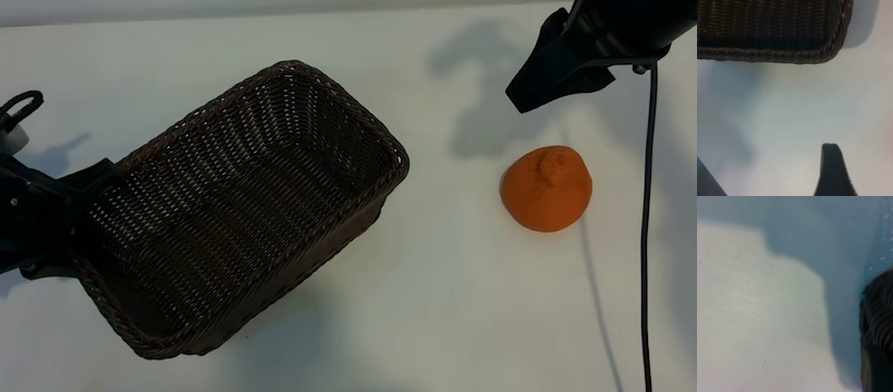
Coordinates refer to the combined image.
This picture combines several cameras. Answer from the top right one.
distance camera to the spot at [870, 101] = 10 inches
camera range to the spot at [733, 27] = 11 inches
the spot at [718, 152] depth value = 12 inches
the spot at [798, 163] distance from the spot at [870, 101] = 5 inches
